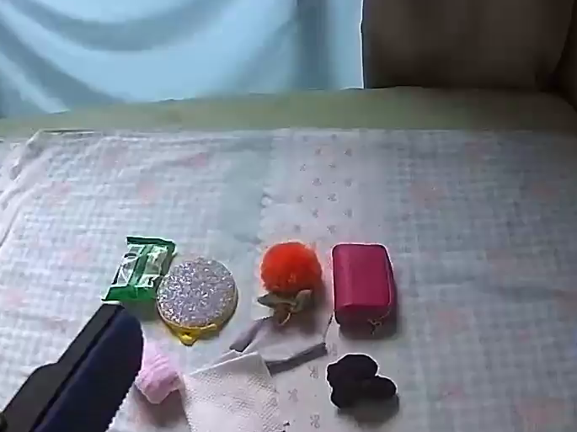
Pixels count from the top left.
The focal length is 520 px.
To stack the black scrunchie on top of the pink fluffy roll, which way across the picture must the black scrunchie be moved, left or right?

left

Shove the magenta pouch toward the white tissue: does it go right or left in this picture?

left

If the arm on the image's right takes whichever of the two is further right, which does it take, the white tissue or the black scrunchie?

the black scrunchie

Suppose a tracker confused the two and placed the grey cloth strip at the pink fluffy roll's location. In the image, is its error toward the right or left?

left

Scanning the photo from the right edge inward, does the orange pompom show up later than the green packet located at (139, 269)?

no

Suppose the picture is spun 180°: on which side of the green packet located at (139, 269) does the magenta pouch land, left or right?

left

